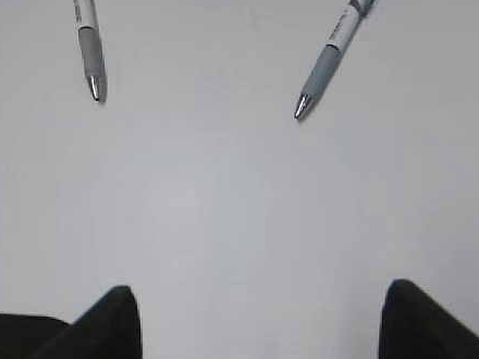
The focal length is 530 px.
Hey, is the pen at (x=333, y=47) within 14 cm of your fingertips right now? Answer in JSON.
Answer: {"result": false}
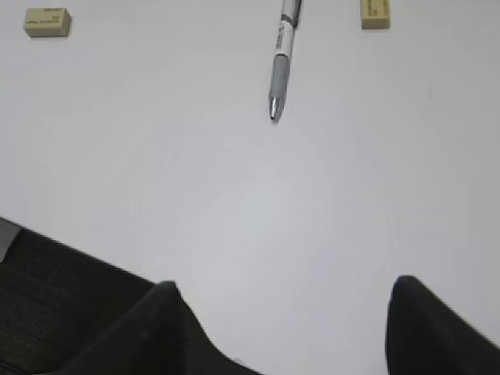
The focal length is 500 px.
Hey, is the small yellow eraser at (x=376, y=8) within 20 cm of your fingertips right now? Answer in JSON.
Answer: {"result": false}
